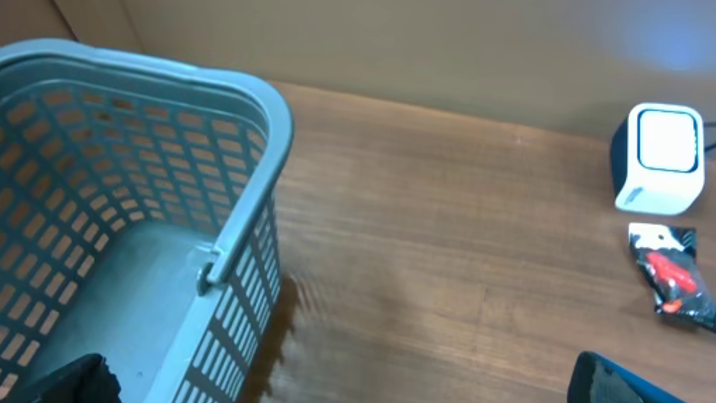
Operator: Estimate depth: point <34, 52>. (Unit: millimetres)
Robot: Point <34, 52> sits about 392 millimetres away.
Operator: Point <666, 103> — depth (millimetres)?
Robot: I'd say 640 millimetres.
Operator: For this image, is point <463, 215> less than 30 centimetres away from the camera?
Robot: Nope
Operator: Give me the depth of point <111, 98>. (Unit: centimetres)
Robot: Maybe 41.3 centimetres.
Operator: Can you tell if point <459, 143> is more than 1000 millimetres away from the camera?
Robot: Nope
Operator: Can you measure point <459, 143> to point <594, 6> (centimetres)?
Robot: About 23.9 centimetres.
